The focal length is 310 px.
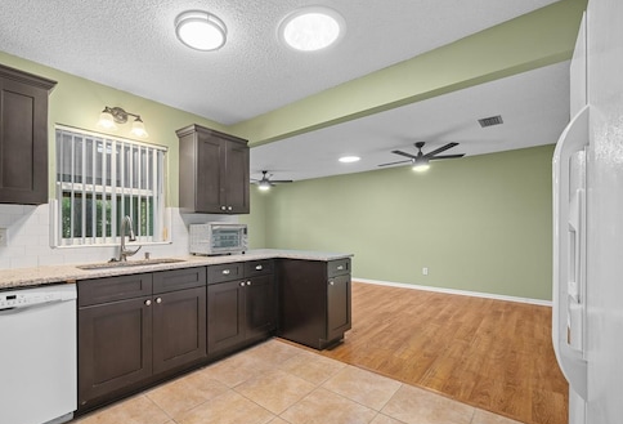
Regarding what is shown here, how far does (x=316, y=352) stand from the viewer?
9.61 ft

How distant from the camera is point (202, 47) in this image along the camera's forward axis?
218cm

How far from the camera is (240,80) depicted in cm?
279

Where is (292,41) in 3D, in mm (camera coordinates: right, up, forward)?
(-148, 1202, 2255)

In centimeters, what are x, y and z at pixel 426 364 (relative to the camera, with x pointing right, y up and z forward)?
(101, -136, 279)

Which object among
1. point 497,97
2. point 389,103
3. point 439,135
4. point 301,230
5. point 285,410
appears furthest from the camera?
point 301,230

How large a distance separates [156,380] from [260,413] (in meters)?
0.90

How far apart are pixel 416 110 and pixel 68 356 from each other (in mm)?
3660

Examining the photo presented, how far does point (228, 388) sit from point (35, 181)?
201 centimetres

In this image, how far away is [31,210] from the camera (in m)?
2.21

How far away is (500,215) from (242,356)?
187 inches

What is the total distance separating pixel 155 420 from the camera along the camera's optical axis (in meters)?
1.82

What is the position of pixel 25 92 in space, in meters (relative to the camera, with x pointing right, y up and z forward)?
(-1.92, 0.80, 1.95)

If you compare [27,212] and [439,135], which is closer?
[27,212]

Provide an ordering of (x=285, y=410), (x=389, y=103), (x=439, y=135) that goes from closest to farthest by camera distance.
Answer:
(x=285, y=410) < (x=389, y=103) < (x=439, y=135)

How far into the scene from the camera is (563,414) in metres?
2.12

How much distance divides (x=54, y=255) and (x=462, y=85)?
3.40 metres

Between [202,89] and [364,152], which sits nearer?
[202,89]

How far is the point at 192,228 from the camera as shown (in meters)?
3.24

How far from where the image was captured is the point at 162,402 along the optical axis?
2012 millimetres

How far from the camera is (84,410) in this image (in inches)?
72.9

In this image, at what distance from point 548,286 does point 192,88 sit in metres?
5.64

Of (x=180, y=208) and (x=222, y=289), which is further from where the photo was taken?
(x=180, y=208)
